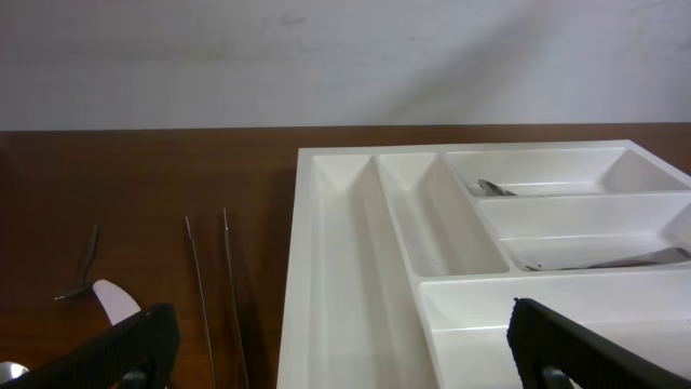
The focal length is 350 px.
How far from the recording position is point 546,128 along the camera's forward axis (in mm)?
614

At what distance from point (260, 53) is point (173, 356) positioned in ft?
1.756

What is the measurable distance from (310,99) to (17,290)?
1.444 feet

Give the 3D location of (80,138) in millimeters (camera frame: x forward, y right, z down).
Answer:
(565, -434, -92)

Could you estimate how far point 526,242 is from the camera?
1.182ft

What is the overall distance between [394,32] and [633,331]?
47.2cm

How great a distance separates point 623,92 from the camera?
0.603 m

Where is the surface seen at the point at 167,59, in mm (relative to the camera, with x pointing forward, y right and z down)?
(549, -282, -214)

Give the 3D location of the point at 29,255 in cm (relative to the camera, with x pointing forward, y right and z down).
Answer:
(34.3, -31.4, 5.9)

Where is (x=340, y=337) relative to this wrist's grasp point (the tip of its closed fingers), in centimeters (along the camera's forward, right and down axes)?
(17.8, -0.4, 7.7)

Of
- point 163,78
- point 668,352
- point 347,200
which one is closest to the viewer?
point 668,352

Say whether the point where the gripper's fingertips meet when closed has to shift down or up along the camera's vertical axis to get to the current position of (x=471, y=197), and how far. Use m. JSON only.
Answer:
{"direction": "up", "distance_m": 0.032}

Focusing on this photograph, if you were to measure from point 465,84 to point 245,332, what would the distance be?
0.512 metres

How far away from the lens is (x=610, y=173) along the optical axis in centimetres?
43.8

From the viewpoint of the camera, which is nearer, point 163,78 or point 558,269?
point 558,269

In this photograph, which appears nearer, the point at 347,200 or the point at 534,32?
the point at 347,200

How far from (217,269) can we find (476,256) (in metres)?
0.240

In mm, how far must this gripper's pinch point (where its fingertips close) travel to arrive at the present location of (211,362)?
207

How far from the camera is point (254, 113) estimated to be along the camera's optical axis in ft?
1.973

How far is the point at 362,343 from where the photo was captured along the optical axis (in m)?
0.269

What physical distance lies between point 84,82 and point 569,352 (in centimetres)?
71.3

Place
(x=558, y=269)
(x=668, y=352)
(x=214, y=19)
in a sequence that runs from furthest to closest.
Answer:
1. (x=214, y=19)
2. (x=558, y=269)
3. (x=668, y=352)

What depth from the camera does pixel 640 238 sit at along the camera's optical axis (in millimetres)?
364

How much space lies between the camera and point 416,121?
2.031 feet

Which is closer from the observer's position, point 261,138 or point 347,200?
point 347,200

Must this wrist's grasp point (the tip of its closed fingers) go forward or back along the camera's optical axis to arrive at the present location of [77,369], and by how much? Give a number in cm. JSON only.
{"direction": "back", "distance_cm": 3.4}

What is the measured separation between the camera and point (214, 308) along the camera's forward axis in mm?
294
